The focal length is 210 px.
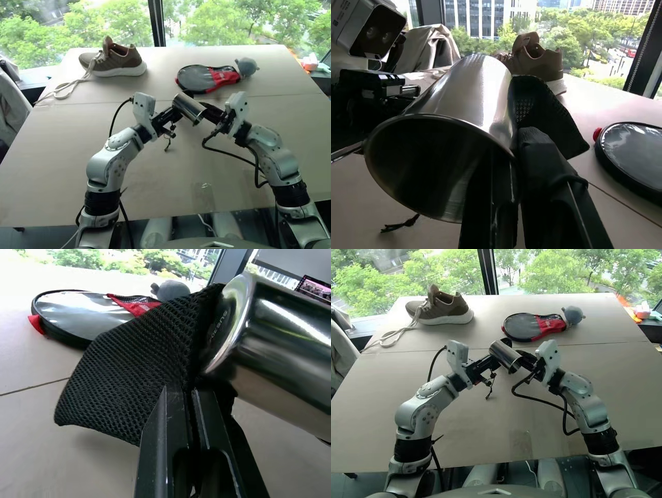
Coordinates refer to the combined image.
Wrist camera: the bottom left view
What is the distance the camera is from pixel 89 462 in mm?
152

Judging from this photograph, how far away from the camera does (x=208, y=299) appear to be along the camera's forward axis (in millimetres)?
101

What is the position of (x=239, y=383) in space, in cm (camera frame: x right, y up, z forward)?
(2.9, -0.4, 8.0)

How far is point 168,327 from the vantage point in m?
0.115

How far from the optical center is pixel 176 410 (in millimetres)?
66

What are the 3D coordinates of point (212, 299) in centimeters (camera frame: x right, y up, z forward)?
(2.3, 3.7, 10.2)

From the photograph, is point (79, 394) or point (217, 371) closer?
point (217, 371)

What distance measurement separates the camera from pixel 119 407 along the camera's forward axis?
0.119 metres

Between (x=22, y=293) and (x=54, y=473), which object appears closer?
(x=54, y=473)

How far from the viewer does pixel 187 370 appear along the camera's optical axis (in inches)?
3.43

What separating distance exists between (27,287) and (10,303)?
0.263ft

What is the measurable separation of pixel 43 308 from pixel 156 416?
0.987ft

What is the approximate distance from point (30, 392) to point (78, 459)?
0.090 meters

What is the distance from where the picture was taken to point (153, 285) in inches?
19.11

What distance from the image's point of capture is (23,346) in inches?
9.49

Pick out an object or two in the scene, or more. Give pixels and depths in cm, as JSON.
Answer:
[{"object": "black drawstring pouch", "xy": [135, 374], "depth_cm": 12.4}]

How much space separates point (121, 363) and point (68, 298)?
0.904 feet
